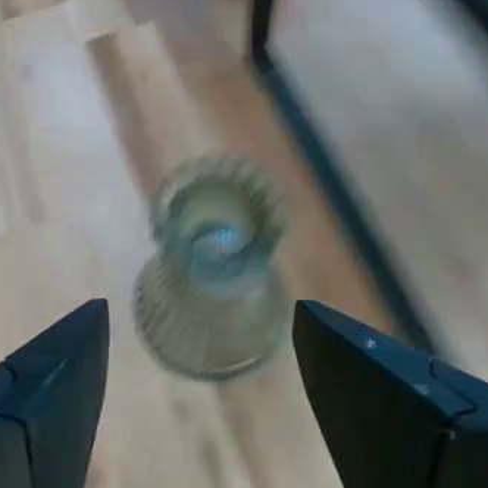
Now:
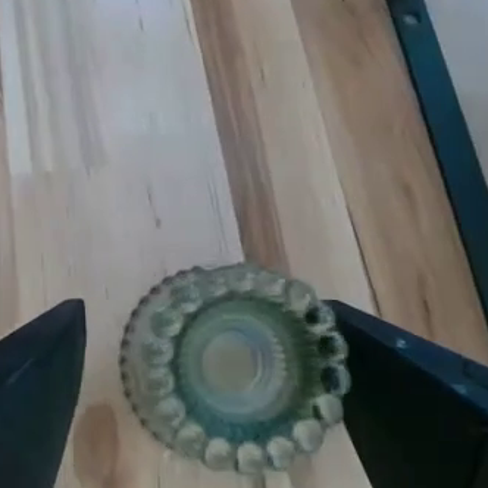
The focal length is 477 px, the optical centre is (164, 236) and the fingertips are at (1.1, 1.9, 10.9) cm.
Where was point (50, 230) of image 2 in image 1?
[8, 278]
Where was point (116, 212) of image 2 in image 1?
[61, 254]
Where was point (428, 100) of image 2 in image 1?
[302, 132]
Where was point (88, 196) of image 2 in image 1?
[37, 246]
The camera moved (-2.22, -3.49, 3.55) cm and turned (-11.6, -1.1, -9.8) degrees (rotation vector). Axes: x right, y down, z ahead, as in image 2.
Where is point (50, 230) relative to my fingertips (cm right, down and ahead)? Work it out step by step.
In image 1: (8, 278)
Lens distortion: small
Corrected for the turn = (8, 278) rotated by (11.6, 1.1, 9.8) degrees = (20, 155)
Parallax in y = 155 − 230 = -75 px
Pixels from centre = 155 − 236 = -81 px
Depth = (focal length × move down − pixels from centre × move ahead) ÷ parallax = (477 × (-3.49) − (-81) × 3.55) ÷ (-75) = (-1664.73 − (-287.55)) ÷ (-75) = -1377.18 ÷ (-75) = 18.4 cm
Right of the camera = (x − centre x) × depth ÷ focal length = (50 − 164) × 18.4 ÷ 477 = -4.4 cm
Down from the camera = (y − centre y) × depth ÷ focal length = (230 − 236) × 18.4 ÷ 477 = -0.2 cm
From the fingertips = (right, down, depth) − fingertips = (-4.4, -0.2, 18.4) − (1.1, 1.9, 10.9) = (-5.5, -2.1, 7.5) cm
Between the fingers? no
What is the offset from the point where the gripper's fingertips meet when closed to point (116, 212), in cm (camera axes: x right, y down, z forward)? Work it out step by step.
In image 1: (61, 254)
Lens distortion: small
Corrected for the turn = (61, 254) rotated by (11.6, 1.1, 9.8) degrees = (76, 140)
Parallax in y = 140 − 212 = -72 px
Pixels from centre = 140 − 236 = -96 px
Depth = (focal length × move down − pixels from centre × move ahead) ÷ parallax = (477 × (-3.49) − (-96) × 3.55) ÷ (-72) = (-1664.73 − (-340.8)) ÷ (-72) = -1323.93 ÷ (-72) = 18.4 cm
Right of the camera = (x − centre x) × depth ÷ focal length = (116 − 164) × 18.4 ÷ 477 = -1.9 cm
Down from the camera = (y − centre y) × depth ÷ focal length = (212 − 236) × 18.4 ÷ 477 = -0.9 cm
From the fingertips = (right, down, depth) − fingertips = (-1.9, -0.9, 18.4) − (1.1, 1.9, 10.9) = (-3.0, -2.8, 7.5) cm
Between the fingers? no
